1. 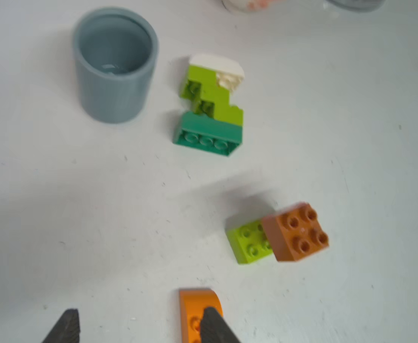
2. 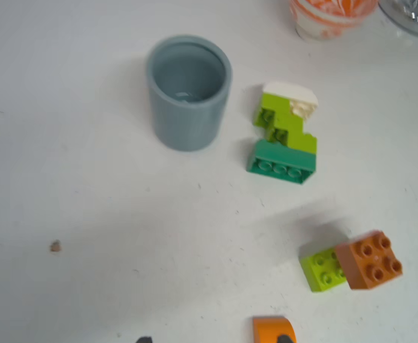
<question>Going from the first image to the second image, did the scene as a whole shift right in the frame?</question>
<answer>yes</answer>
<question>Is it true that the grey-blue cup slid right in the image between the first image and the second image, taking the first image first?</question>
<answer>yes</answer>
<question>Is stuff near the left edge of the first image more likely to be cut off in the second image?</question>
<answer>no</answer>
